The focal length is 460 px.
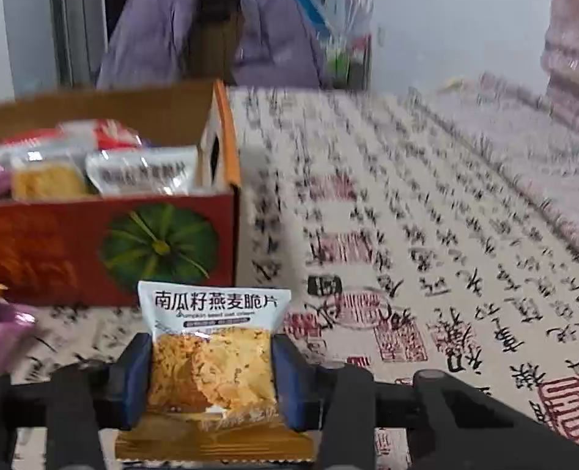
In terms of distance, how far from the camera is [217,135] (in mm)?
323

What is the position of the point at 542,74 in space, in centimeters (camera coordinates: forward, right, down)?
(79.3, 53.4, -32.1)

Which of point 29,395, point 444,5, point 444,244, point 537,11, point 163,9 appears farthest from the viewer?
point 444,5

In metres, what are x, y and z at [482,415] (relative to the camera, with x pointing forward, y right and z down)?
(0.078, 0.039, 0.034)

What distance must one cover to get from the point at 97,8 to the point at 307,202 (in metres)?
4.580

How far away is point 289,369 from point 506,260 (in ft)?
0.820

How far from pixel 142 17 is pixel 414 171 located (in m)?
0.959

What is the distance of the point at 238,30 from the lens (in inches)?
43.46

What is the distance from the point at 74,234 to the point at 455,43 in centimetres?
124.7

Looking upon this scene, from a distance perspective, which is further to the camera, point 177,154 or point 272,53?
point 272,53

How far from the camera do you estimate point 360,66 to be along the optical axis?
6.395ft

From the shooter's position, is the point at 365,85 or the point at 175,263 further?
the point at 365,85

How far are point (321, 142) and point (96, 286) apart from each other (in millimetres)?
315

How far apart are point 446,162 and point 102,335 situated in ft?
1.232

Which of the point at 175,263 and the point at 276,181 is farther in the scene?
the point at 276,181

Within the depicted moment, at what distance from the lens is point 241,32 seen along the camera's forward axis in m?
1.093

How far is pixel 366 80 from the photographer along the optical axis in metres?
2.003

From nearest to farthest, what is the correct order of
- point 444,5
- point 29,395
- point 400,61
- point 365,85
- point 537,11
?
point 29,395 < point 537,11 < point 444,5 < point 400,61 < point 365,85

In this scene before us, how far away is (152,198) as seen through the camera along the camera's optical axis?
0.201 metres

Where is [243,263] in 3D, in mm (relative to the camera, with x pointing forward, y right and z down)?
(282, -28, 18)

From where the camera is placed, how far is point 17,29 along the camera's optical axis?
7.555ft

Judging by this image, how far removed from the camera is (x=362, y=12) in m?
1.994

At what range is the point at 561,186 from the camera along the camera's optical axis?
40.4 centimetres
